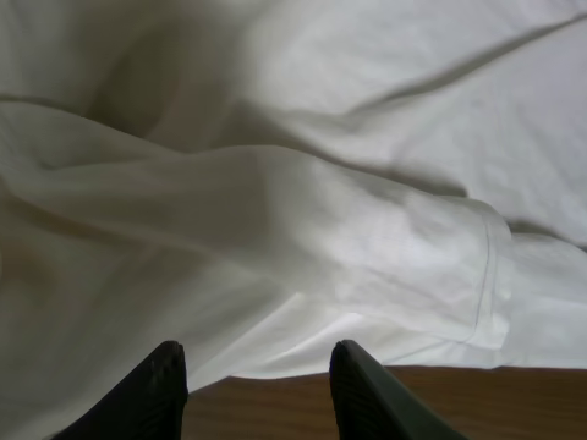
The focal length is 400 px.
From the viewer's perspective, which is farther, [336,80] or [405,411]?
[336,80]

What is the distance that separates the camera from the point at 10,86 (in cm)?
13.1

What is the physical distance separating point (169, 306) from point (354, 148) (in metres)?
0.12

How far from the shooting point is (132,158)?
0.491 ft

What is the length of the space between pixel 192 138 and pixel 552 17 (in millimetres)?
279

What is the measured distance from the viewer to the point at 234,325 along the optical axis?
0.17 metres

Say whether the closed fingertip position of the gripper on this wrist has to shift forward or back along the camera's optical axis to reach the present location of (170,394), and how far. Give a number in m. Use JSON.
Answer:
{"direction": "back", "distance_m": 0.017}

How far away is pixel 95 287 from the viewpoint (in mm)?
144

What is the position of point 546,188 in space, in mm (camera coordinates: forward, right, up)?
(291, 175, 22)

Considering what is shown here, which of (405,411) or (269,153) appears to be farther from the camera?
(269,153)

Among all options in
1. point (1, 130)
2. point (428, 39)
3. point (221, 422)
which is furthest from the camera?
point (428, 39)

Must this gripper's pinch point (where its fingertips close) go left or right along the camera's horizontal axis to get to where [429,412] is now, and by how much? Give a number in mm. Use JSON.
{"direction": "right", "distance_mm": 30}

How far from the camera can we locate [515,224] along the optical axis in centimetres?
27.4

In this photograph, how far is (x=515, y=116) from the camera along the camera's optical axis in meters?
0.27

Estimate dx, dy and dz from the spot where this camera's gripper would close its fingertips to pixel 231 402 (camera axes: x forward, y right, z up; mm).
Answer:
(80, -18, -47)

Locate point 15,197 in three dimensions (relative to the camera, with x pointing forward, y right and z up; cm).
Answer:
(13.1, -9.8, 0.8)

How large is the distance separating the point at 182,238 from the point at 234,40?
0.09 metres

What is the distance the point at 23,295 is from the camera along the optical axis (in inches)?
5.24

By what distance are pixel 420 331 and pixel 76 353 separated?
17.1 centimetres

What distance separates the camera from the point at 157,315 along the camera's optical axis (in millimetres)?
152

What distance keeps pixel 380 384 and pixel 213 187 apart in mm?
116

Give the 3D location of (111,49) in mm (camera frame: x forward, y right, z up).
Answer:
(148, -71, 66)

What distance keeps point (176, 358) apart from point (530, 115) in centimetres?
28.7

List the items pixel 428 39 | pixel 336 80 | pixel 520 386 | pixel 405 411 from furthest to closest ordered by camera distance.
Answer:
1. pixel 520 386
2. pixel 428 39
3. pixel 336 80
4. pixel 405 411

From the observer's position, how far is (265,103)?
0.18 m

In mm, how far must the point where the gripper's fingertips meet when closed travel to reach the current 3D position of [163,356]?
24
